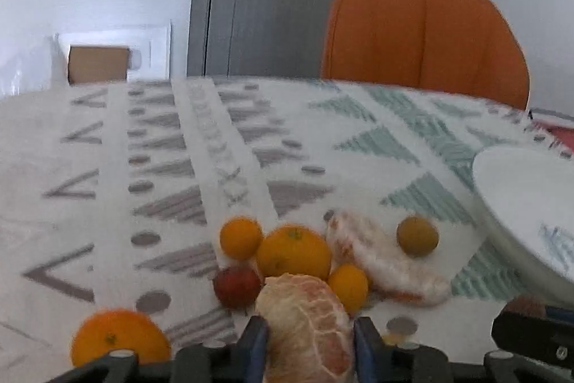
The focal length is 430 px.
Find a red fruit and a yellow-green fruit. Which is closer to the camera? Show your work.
Red fruit: at (236, 285), depth ≈ 21.0 cm
Yellow-green fruit: at (417, 235), depth ≈ 26.6 cm
Comparison: 21.0 < 26.6
Closer: red fruit
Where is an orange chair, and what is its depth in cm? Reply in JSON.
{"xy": [423, 28], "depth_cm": 77.7}
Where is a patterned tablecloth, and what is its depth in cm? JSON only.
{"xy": [89, 188], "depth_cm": 26.9}
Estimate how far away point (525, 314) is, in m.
0.17
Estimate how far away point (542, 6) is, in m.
0.98
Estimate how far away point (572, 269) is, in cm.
28.6
